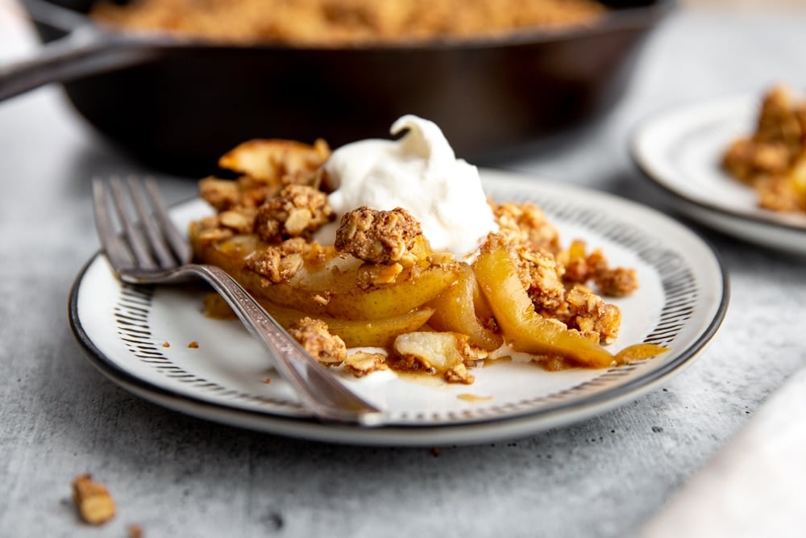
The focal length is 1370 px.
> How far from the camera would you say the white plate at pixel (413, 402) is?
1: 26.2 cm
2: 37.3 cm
2
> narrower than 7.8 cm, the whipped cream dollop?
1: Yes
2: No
1
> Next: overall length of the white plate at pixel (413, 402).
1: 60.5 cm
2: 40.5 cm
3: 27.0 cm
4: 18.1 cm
4
